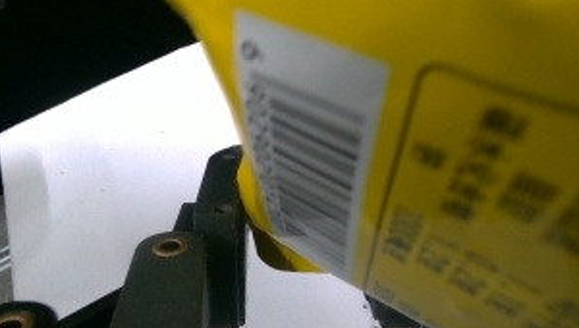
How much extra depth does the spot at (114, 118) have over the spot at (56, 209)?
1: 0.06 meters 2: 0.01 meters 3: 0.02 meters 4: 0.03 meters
1: 0.06 meters
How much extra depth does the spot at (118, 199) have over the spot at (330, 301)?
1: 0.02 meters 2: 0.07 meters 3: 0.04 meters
2: 0.07 meters
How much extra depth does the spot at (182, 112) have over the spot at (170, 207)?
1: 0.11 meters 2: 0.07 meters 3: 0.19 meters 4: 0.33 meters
2: 0.07 meters
